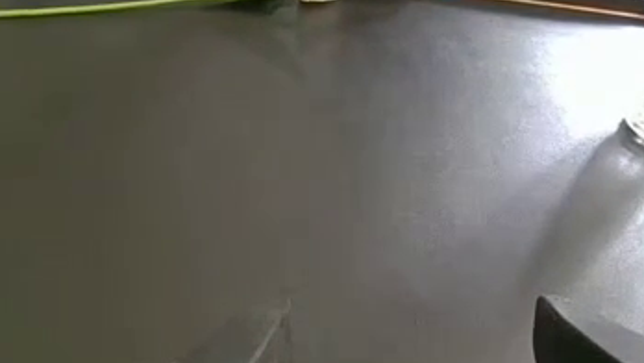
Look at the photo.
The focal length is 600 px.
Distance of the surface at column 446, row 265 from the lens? 37.0 cm.
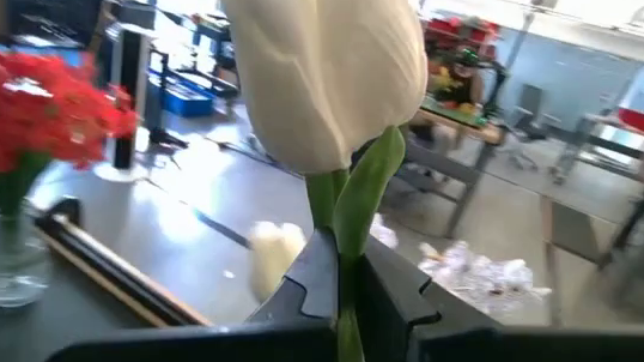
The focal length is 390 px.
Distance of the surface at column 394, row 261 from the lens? 8.5 cm.
